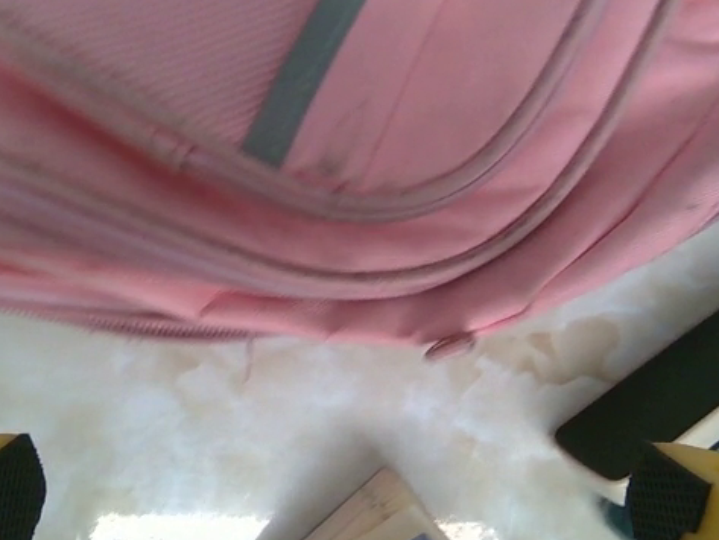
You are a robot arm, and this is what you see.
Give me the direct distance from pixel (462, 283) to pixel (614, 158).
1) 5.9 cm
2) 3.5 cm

1) 5.9 cm

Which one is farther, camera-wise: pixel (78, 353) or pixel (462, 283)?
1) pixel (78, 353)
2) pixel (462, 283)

1) pixel (78, 353)

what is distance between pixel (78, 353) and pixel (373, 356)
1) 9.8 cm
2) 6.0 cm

1) 9.8 cm

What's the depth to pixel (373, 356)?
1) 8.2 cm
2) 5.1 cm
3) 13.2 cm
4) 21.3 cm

4) 21.3 cm

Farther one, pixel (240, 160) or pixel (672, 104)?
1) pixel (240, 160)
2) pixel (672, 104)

2) pixel (672, 104)

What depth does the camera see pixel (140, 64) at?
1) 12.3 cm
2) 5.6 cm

1) 12.3 cm

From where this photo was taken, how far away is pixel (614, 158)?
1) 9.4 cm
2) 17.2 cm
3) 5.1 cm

2) 17.2 cm

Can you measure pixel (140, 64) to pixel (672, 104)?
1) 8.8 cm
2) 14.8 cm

2) 14.8 cm

